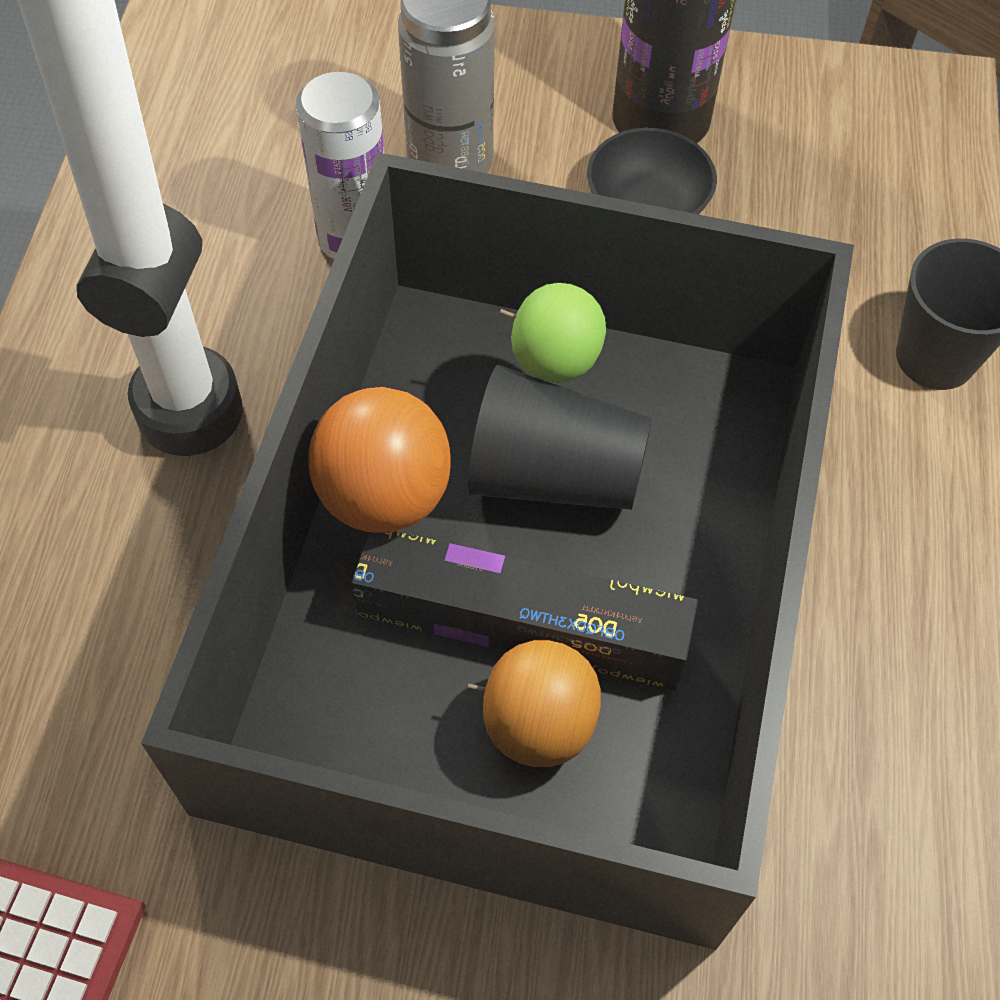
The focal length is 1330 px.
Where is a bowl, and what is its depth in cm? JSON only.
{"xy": [653, 170], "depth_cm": 98.6}
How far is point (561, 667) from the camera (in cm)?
71.9
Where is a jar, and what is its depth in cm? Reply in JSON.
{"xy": [448, 81], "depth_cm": 88.6}
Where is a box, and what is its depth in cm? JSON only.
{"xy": [523, 605], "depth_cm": 76.0}
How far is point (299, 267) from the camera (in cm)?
94.3
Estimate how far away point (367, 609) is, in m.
0.79
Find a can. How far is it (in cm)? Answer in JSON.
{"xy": [338, 148], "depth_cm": 84.3}
